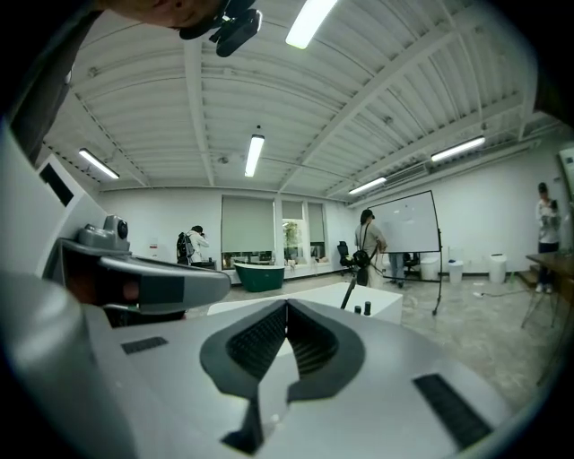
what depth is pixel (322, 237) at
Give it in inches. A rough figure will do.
approx. 183 in
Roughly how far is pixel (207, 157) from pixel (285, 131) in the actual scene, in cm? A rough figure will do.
approx. 150 cm
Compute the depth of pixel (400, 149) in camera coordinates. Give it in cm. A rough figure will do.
approx. 209 cm
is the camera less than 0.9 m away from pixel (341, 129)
nope
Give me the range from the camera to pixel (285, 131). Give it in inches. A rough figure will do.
approx. 76 in
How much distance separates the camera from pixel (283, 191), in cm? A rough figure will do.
approx. 394 cm
